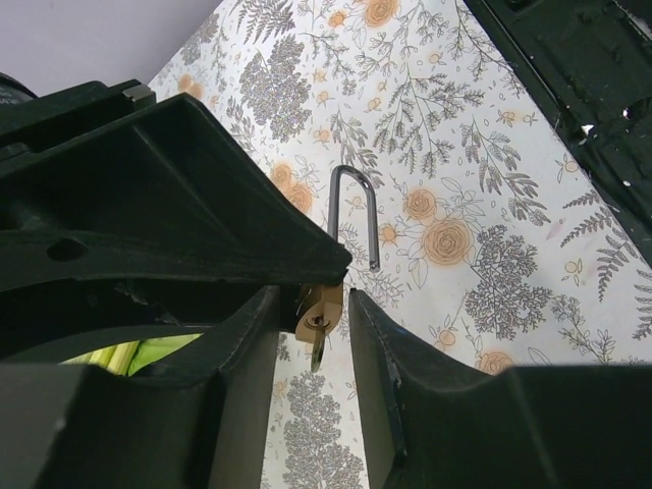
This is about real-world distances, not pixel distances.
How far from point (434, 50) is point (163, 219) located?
0.341m

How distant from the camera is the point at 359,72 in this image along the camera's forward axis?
413 mm

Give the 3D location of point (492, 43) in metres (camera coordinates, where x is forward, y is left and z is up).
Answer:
(0.336, -0.148, 0.174)

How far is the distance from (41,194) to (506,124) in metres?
0.320

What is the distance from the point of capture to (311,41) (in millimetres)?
462

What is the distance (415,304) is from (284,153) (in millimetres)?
229

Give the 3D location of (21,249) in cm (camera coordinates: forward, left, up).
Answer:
(9.6, 7.2, 0.0)

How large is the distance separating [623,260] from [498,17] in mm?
224

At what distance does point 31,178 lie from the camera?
0.337 feet

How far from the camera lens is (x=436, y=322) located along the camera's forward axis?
0.322 m

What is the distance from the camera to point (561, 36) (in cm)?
30.6

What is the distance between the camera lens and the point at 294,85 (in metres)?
0.466

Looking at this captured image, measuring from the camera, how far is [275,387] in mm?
99

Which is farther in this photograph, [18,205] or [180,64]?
[180,64]

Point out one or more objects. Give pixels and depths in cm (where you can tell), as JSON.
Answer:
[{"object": "key", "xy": [317, 351]}, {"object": "shackle", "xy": [354, 214], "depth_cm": 38.7}]

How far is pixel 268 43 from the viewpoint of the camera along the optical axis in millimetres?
507

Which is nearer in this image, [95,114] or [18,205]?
[18,205]

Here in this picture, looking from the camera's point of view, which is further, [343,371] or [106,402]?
[343,371]
